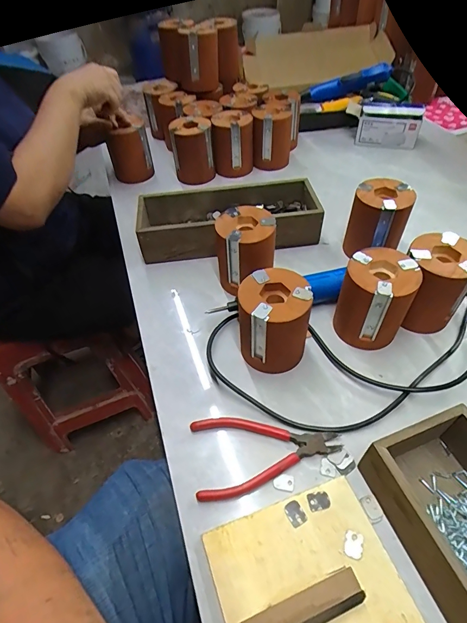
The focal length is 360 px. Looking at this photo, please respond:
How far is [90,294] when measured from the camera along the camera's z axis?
2.725 ft

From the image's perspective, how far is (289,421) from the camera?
392mm

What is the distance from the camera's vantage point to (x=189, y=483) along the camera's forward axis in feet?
1.176

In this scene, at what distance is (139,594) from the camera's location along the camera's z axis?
0.380 meters

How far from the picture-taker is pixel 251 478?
354mm

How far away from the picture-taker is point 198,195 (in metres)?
0.590

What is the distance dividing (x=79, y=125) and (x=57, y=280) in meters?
0.305

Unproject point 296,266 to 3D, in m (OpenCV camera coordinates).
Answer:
(0.095, -0.068, 0.545)

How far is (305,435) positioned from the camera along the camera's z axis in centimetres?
37.8

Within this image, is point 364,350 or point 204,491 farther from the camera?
point 364,350

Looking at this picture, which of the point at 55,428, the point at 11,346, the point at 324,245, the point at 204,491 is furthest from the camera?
the point at 55,428

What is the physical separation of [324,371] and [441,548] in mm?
202

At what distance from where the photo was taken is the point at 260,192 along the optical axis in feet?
1.967

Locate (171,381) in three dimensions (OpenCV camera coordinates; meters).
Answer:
(-0.074, 0.084, 0.434)

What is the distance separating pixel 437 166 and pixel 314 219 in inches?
14.21

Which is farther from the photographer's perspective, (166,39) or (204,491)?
(166,39)

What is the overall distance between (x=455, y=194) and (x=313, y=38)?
539 mm

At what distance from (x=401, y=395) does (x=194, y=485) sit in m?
0.237

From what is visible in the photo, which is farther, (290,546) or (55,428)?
(55,428)

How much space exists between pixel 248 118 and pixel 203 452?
0.564m

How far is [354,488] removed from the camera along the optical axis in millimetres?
347

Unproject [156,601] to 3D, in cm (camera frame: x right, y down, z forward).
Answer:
(-8.2, 31.0, 39.0)

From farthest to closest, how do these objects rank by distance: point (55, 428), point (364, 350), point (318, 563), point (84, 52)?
point (84, 52) > point (55, 428) > point (364, 350) > point (318, 563)
